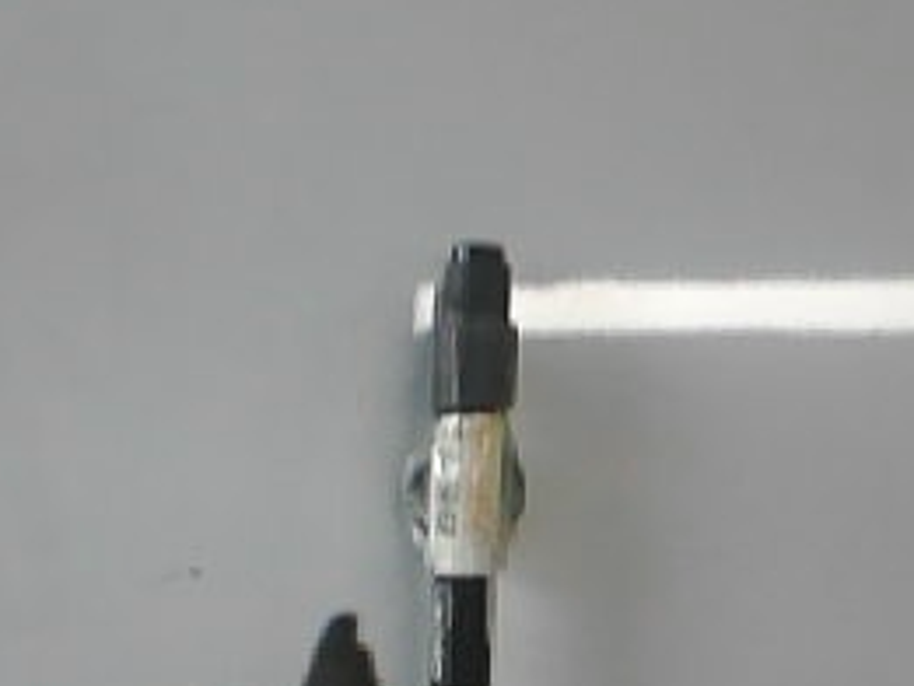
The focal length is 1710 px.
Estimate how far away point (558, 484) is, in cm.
42.4
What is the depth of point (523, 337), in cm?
42.4
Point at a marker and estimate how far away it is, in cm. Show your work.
Location: (478, 488)
Endpoints: (425, 518), (516, 518)
Span in the image = 516 − 425 = 91 px
Real span ≈ 2.3 cm
Distance from the camera = focal length × real span ÷ span in the image = 1710 × 2.3 ÷ 91 = 43.2 cm
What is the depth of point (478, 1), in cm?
42.3
